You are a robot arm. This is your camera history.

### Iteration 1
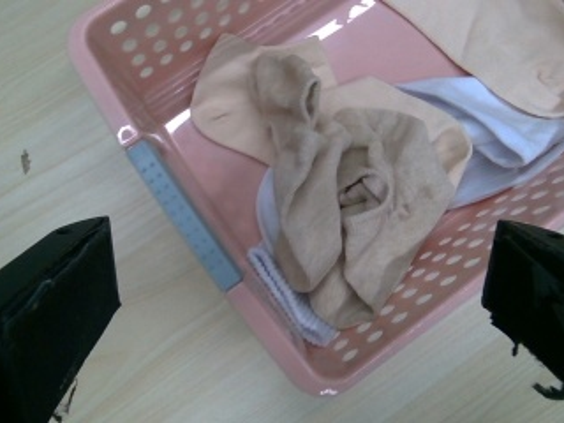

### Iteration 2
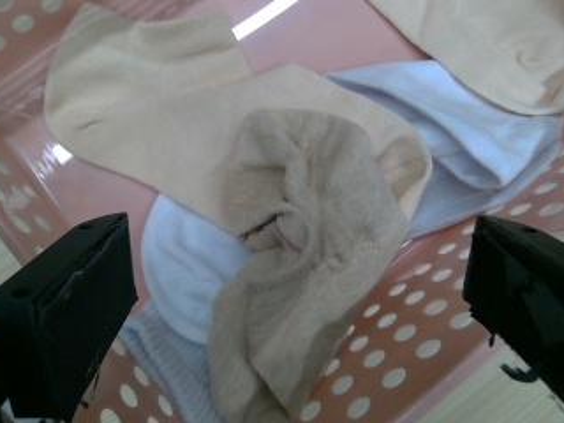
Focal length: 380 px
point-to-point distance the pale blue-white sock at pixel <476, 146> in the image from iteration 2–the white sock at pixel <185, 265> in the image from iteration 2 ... 13.6 cm.
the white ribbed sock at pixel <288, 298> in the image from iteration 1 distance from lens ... 21.3 cm.
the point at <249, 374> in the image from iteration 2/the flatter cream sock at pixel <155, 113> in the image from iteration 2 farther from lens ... The flatter cream sock at pixel <155, 113> in the image from iteration 2.
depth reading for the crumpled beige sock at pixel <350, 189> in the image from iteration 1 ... 22.8 cm.
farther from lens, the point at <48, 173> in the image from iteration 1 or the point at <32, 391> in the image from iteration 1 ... The point at <48, 173> in the image from iteration 1.
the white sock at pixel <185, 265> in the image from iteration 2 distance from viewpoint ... 17.4 cm.
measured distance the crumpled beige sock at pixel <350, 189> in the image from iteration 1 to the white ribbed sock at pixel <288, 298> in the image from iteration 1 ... 7.3 cm.
